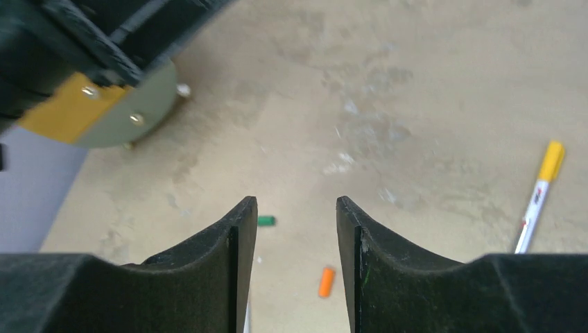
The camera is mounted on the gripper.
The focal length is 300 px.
(1) Depth estimate for the surface at <46, 238>, please.
(A) 62.3 cm (B) 131.5 cm
Solution: (A) 62.3 cm
(2) Roughly how far is the surface at <434, 153> from the surface at <200, 147> in the actual scene?
(A) 35.5 cm (B) 21.2 cm
Solution: (A) 35.5 cm
(3) Estimate the camera's range to the surface at <489, 100>.
(A) 19.0 cm (B) 33.7 cm
Solution: (B) 33.7 cm
